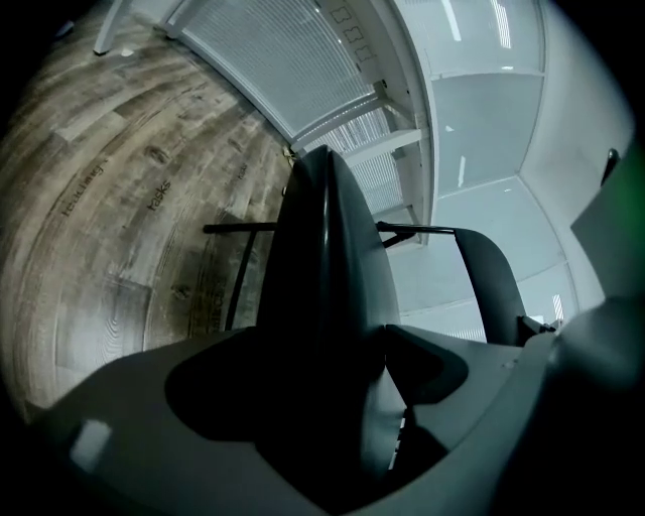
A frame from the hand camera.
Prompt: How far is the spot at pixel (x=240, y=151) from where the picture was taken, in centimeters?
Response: The camera is 54.7 cm from the spot at pixel (x=240, y=151).

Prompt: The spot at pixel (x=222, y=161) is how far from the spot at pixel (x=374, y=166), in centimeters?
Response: My estimate is 121.9 cm.

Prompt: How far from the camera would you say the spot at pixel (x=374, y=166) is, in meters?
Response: Roughly 1.203 m from the viewpoint.

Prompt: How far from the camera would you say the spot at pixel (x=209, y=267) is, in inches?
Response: 14.4 in, roughly.

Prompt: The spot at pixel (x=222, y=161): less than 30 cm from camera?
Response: No

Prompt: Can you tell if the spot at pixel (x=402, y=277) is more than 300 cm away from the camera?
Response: No

